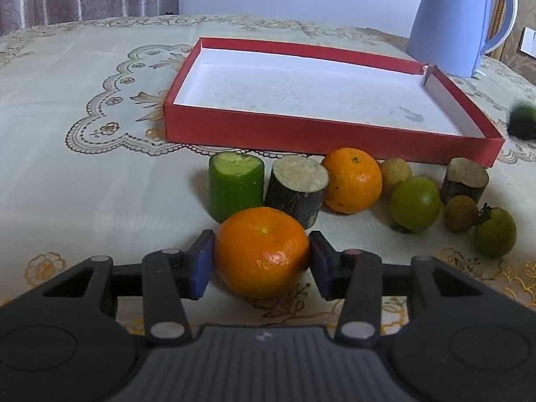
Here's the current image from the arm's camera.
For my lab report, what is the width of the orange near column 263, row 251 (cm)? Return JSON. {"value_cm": 4.0}
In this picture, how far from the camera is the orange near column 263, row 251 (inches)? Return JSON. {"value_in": 5.1}
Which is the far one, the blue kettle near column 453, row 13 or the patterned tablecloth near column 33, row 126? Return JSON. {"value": "blue kettle"}
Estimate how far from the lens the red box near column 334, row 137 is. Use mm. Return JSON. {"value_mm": 248}
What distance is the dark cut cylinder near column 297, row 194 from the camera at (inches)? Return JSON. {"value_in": 6.9}
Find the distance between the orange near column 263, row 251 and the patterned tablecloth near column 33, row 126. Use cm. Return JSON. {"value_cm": 26.0}
